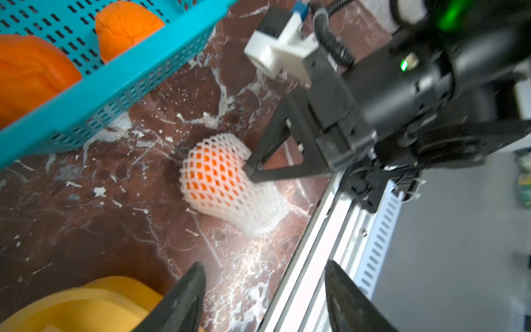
Quick one: fingertip distance to the blue basket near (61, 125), in m? No need to be exact. Answer: 0.13 metres
Quick one: fingertip distance to the orange near (126, 23), in m? No need to be exact. Answer: 0.21 metres
